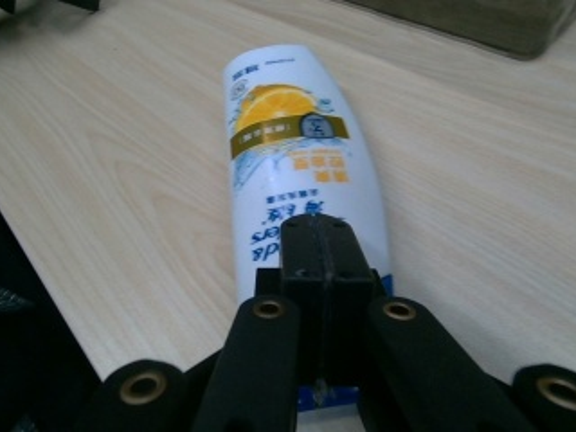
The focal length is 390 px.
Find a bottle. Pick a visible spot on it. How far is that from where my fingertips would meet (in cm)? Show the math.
Where the fingertips would meet: at (303, 238), depth: about 11.2 cm
Bottle: at (301, 161), depth: about 15.2 cm
Ahead = object depth - fingertip depth = 15.2 - 11.2 = 4.0 cm
Right of the fingertips: about 0.2 cm
Down from the fingertips: about -2.8 cm
Total distance = sqrt(ahead^2 + right^2 + down^2) = sqrt(4.0^2 + 0.2^2 + (-2.8)^2) = 4.9 cm
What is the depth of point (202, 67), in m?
0.262
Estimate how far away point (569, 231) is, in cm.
14.7
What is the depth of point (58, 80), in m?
0.300
